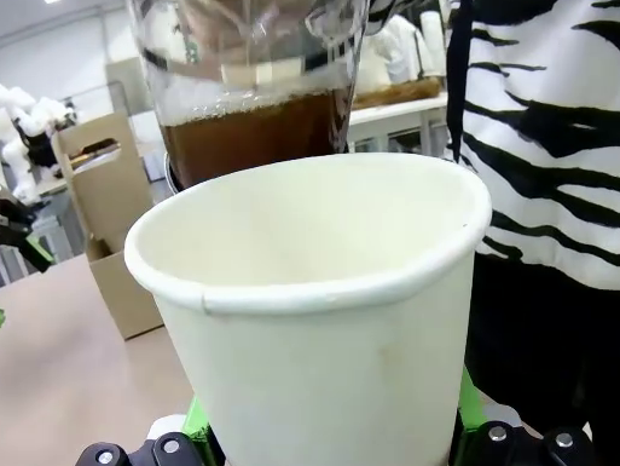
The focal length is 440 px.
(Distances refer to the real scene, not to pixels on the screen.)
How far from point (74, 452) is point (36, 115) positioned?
6.758ft

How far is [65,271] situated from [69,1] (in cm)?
512.7

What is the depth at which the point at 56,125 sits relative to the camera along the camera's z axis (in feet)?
6.055

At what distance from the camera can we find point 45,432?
0.305m

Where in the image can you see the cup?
(319, 349)

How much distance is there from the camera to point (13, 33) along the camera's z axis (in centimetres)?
453.8

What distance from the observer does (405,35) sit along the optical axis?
3884 mm

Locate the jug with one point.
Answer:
[248, 75]

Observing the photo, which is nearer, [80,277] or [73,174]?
[73,174]

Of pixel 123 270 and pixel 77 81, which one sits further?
pixel 77 81

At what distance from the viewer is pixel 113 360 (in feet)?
1.310

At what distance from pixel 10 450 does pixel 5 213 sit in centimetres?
23.2

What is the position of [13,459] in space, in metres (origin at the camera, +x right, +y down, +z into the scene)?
(-0.250, 0.185, 0.274)

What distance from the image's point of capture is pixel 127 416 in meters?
0.317

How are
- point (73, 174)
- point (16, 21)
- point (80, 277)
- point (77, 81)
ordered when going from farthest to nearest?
point (77, 81) → point (16, 21) → point (80, 277) → point (73, 174)

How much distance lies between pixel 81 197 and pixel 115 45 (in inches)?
242.12

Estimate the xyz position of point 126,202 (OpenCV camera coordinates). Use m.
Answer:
(-0.211, -0.037, 0.478)

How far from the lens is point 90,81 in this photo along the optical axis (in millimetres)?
5370

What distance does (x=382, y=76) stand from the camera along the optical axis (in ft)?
10.609
